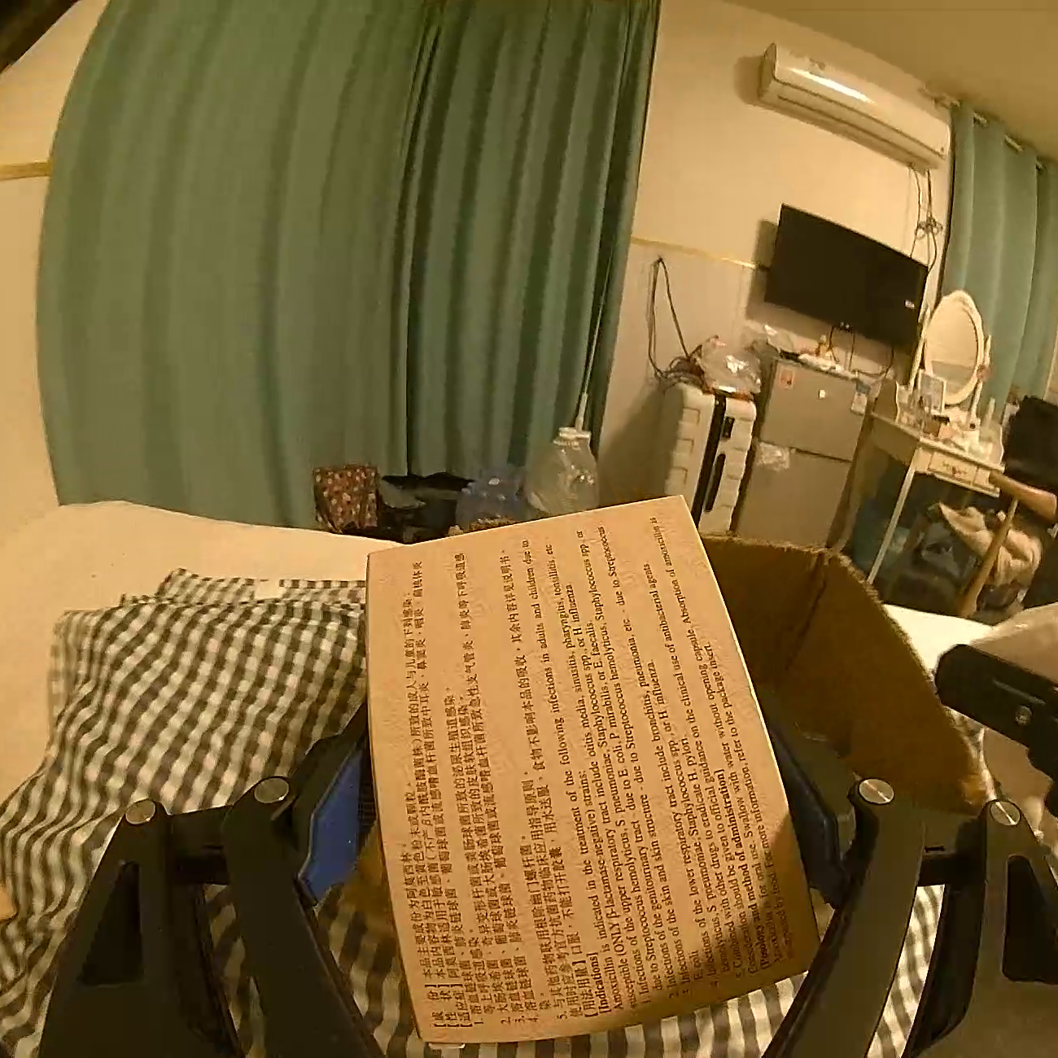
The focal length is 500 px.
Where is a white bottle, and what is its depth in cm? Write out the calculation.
Position in the image: (561, 475)
Endpoints: (528, 470), (596, 470)
Size in the image = 596 - 528 = 68 px
True size ≈ 22.4 cm
Depth = focal length × true size / size in the image = 500 × 22.4 / 68 = 164.7 cm
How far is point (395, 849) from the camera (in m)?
0.08
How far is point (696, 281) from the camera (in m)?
1.70
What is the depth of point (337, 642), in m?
0.38
